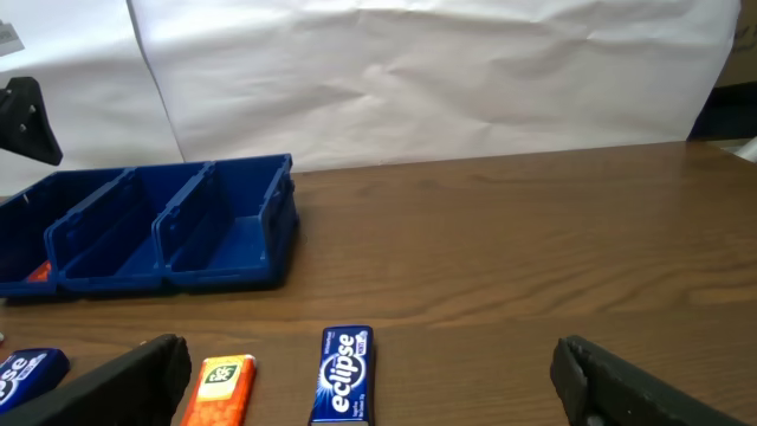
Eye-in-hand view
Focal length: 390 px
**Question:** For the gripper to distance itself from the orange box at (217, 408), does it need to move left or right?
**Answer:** right

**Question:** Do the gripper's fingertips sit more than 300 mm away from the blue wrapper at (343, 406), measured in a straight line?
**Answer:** No.

